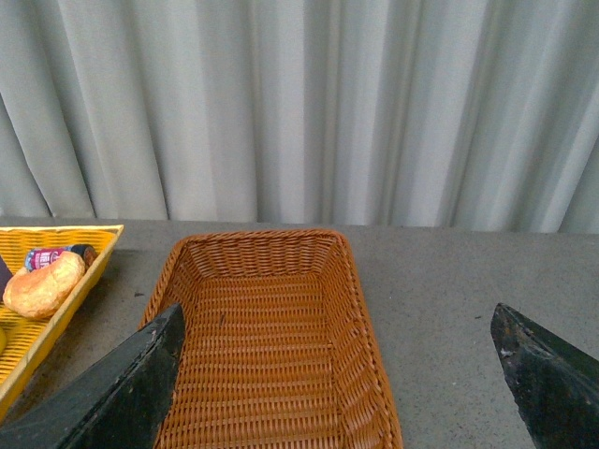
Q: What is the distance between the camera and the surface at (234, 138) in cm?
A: 63.7 centimeters
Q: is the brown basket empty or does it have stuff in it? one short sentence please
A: the brown basket is empty.
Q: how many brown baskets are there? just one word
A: one
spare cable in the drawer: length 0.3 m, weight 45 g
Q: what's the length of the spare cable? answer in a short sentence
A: the spare cable is 0.3 m long.
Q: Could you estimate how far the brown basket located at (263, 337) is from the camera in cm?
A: 44.9 centimeters
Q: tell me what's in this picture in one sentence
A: a brown basket sits on a grey speckled surface in front of a pale panelled backdrop, with a yellow basket holding a few items on the left and dark gripper fingers at the bottom corners.
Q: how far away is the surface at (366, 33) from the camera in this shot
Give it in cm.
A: 55.3 centimeters
